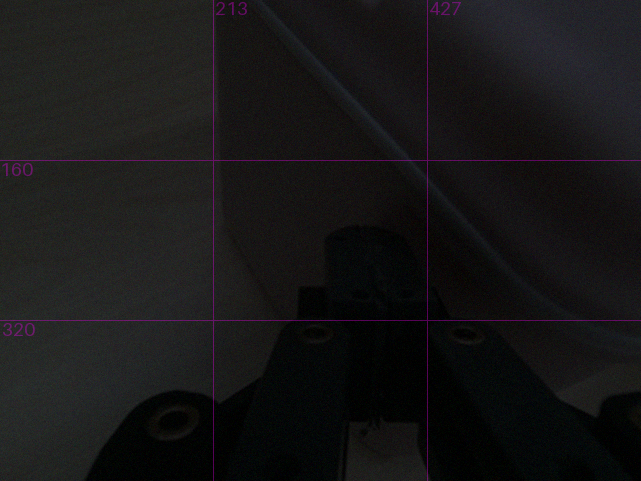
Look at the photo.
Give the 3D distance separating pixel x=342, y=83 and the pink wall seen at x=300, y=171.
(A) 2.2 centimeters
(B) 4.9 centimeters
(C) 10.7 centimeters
B
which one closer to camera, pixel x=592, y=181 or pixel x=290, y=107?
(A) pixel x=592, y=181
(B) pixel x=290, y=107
A
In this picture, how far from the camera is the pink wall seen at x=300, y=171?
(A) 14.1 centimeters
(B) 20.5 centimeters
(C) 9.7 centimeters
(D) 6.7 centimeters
A
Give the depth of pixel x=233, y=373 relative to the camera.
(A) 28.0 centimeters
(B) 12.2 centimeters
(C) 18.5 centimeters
C
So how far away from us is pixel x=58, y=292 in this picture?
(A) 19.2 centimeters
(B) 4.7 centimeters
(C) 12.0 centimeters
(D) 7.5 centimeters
A
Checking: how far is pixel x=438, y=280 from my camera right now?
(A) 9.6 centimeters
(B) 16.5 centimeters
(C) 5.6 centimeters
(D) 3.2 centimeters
A
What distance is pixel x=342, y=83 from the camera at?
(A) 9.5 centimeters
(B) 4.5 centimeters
A
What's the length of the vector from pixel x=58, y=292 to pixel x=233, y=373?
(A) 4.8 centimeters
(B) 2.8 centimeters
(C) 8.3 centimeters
C
